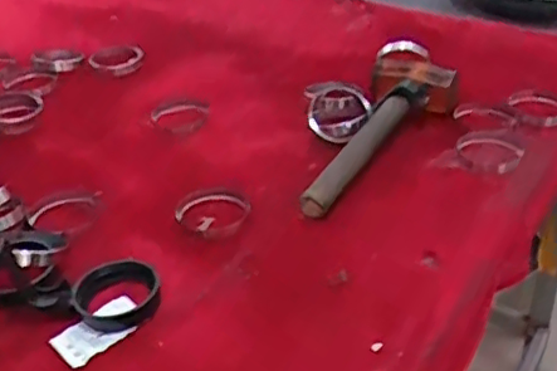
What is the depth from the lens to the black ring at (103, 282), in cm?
59.0
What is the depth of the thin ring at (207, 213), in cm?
70.0
